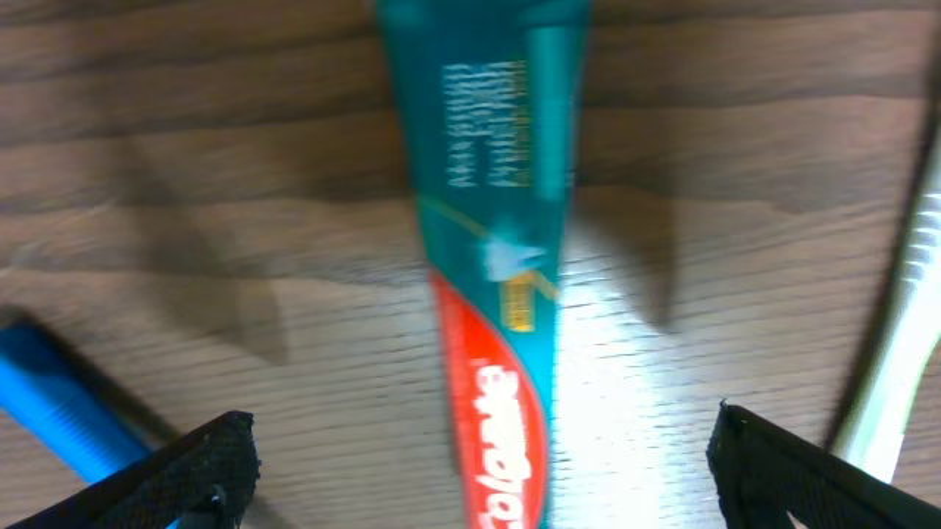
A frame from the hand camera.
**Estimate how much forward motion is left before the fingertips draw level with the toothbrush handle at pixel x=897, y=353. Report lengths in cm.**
2.1 centimeters

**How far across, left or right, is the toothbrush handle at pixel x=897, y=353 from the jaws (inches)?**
Right by 4.0 inches

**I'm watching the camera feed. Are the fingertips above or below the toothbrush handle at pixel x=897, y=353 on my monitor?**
Below

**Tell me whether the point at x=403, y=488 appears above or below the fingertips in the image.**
Below

